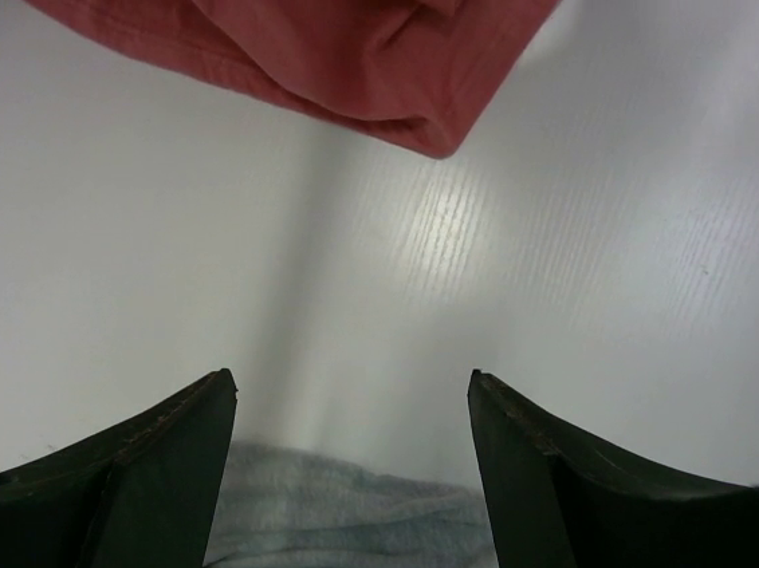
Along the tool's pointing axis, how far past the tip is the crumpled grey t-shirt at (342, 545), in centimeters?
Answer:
2.3 cm ahead.
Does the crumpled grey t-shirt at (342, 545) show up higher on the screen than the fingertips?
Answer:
No.
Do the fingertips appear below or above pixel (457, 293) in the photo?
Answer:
The fingertips appear below pixel (457, 293) in the photo.
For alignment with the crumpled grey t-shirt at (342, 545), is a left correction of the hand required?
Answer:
Yes.
